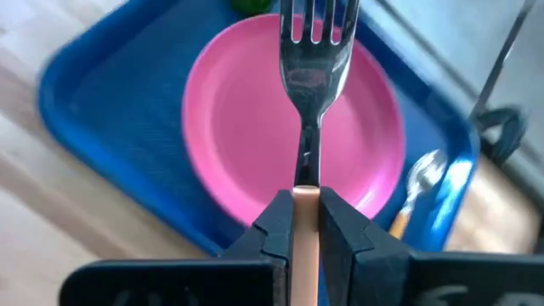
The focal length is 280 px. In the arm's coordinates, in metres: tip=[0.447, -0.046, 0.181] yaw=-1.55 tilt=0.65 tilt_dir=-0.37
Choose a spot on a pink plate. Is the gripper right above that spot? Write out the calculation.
Pink plate: pixel (246, 145)
Spot straight below the gripper: (242, 210)
Error right in the image ≈ 0.006 m
Error up in the image ≈ 0.068 m
Image right, in the arm's axes = (cos(yaw), sin(yaw)) = (cos(-1.55), sin(-1.55)) = (0.021, -1.000)
Image up, in the arm's axes = (-sin(yaw), cos(yaw)) = (1.000, 0.021)
Move = error right × image right + error up × image up = 0.006 × (0.021, -1.000) + 0.068 × (1.000, 0.021) = (0.068, -0.005) m
Goal = tip + move = (0.447, -0.046) + (0.068, -0.005) = (0.515, -0.051) m
Distance to move = √(0.068² + (-0.005)²) = 0.068 m
Lined up (within 0.02 m)? 0.068 ≥ 0.02, so no
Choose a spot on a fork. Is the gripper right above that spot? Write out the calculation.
Fork: pixel (314, 77)
Spot straight below the gripper: (242, 210)
Error right in the image ≈ 0.002 m
Error up in the image ≈ 0.049 m
Image right, in the arm's axes = (cos(yaw), sin(yaw)) = (cos(-1.55), sin(-1.55)) = (0.021, -1.000)
Image up, in the arm's axes = (-sin(yaw), cos(yaw)) = (1.000, 0.021)
Move = error right × image right + error up × image up = 0.002 × (0.021, -1.000) + 0.049 × (1.000, 0.021) = (0.049, -0.001) m
Goal = tip + move = (0.447, -0.046) + (0.049, -0.001) = (0.496, -0.047) m
Distance to move = √(0.049² + (-0.001)²) = 0.049 m
Lined up (within 0.02 m)? 0.049 ≥ 0.02, so no
